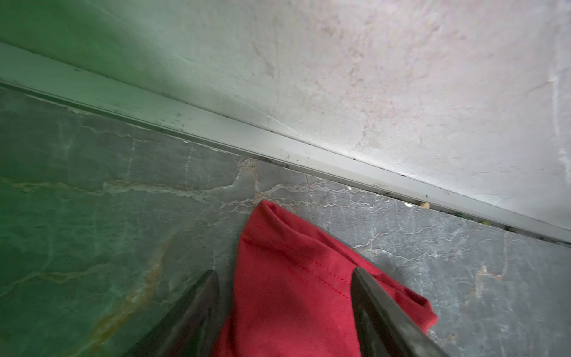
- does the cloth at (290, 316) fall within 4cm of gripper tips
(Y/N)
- Y
